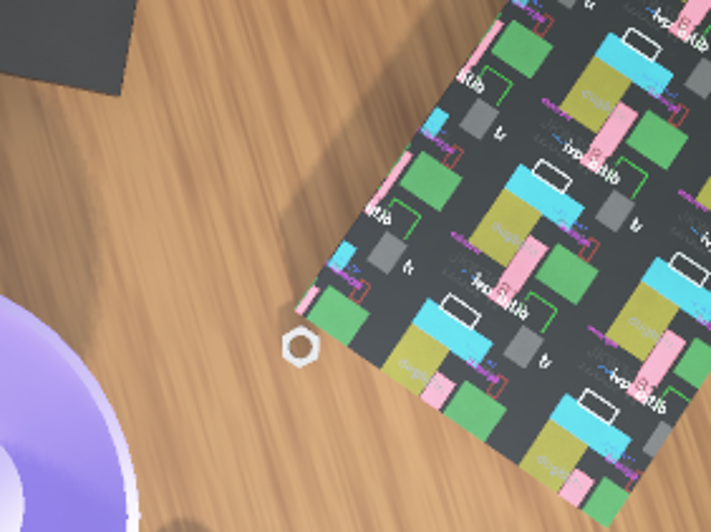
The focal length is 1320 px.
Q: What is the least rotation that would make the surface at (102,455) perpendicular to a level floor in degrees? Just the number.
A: 33
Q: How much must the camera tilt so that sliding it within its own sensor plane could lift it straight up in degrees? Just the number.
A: 87
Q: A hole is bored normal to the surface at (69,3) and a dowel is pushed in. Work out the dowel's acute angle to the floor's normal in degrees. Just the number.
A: 22
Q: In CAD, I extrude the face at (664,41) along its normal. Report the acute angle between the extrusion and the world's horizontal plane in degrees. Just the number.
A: 90
